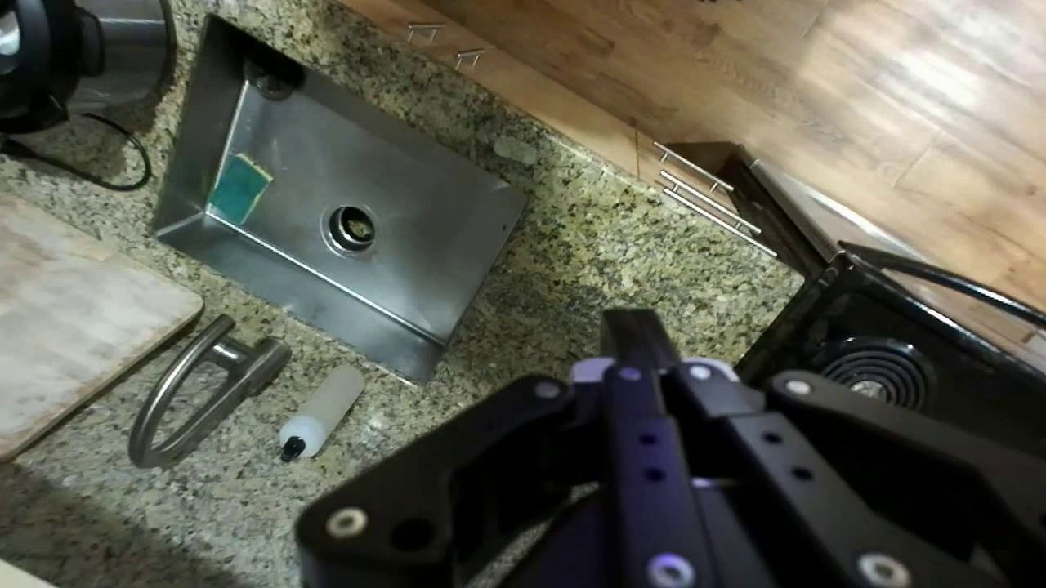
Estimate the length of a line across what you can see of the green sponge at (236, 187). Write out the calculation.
Real size ≈ 7.5 cm
Edges: (220, 177), (257, 201)
Size in the image = √((257 − 220)² + (201 − 177)²) = 44 px
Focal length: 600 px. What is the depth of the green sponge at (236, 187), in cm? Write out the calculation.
Distance from the camera = focal length × real size / size in the image = 600 × 7.5 / 44 = 102.3 cm
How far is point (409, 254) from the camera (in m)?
1.085
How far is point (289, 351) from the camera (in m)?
1.024
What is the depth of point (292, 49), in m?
0.821
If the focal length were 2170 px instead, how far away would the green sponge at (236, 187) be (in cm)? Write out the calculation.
Distance from the camera = focal length × real size / size in the image = 2170 × 7.5 / 44 = 369.9 cm
